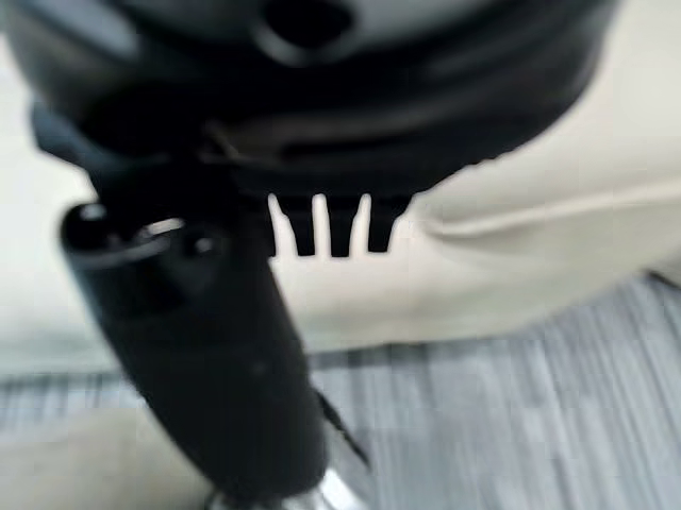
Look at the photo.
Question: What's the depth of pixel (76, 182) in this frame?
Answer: ~254 millimetres.

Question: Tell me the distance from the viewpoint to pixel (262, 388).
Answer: ~86 millimetres.

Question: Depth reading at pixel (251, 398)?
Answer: ~86 millimetres.

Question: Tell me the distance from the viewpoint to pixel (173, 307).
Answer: ~68 millimetres.

